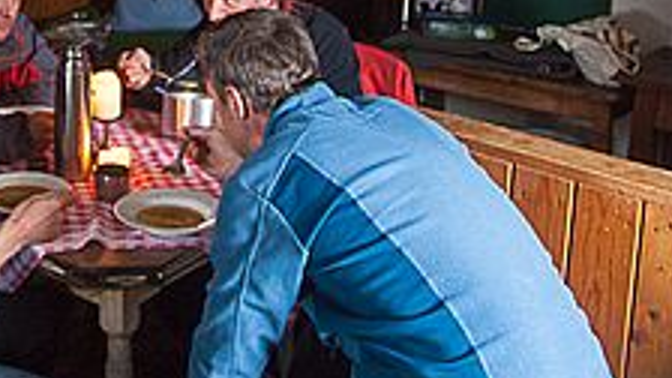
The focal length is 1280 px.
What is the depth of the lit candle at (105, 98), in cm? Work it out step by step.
Opposite edges: (105, 69), (105, 122)
Actual size parallel to the image plane ~ 12.4 cm
Apparent size = 122 - 69 = 53 px
Distance from the camera = focal length * actual size / apparent size = 1280 * 12.4 / 53 = 299.5 cm
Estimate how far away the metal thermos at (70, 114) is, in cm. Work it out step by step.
Opposite edges: (73, 46), (73, 182)
Actual size parallel to the image plane ~ 29.4 cm
Apparent size = 182 - 46 = 136 px
Distance from the camera = focal length * actual size / apparent size = 1280 * 29.4 / 136 = 276.7 cm
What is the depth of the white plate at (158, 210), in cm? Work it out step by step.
Opposite edges: (112, 211), (216, 211)
Actual size parallel to the image plane ~ 21.2 cm
Apparent size = 216 - 112 = 104 px
Distance from the camera = focal length * actual size / apparent size = 1280 * 21.2 / 104 = 260.9 cm
